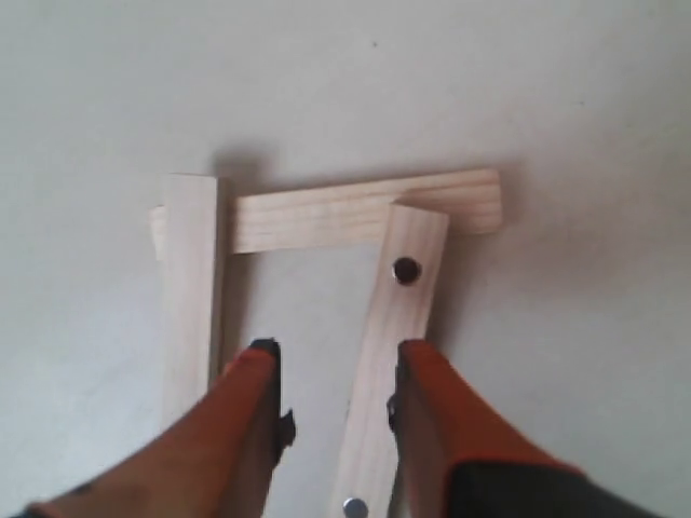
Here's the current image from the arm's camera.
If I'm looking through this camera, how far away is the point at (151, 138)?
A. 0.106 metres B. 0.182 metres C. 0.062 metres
B
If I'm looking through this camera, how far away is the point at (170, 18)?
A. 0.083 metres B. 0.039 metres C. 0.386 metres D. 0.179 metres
D
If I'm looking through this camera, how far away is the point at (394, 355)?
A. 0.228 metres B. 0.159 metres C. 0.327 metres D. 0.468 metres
B
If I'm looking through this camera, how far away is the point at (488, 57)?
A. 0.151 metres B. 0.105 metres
A
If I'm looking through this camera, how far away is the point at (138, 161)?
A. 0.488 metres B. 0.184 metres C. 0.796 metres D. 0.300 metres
B
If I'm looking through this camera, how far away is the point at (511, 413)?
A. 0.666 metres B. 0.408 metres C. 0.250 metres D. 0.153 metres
D
